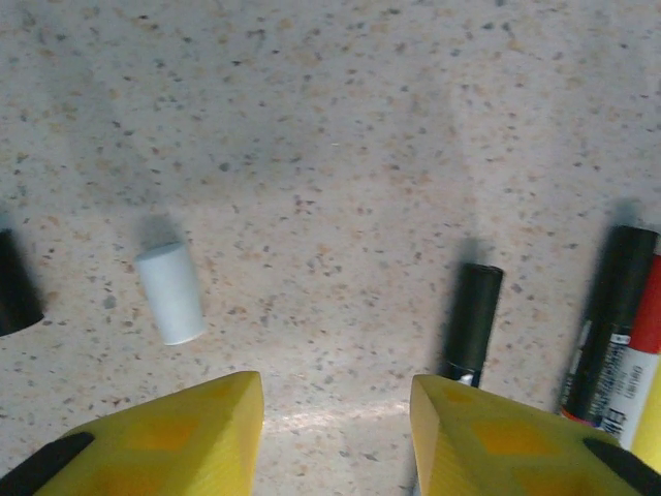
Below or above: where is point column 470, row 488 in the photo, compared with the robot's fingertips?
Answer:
Point column 470, row 488 appears below the robot's fingertips in the photo.
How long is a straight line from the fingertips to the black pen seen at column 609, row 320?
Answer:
I'd put it at 12.5 cm.
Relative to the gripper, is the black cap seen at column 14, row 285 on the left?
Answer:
Yes.
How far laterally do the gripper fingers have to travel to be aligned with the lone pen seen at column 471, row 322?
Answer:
It's 5.0 cm to the right.
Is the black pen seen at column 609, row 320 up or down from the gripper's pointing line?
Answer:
It's down.
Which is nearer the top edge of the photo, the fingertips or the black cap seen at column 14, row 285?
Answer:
The black cap seen at column 14, row 285 is nearer the top of the photo than the fingertips.
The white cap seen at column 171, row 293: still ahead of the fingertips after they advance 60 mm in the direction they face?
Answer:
No.
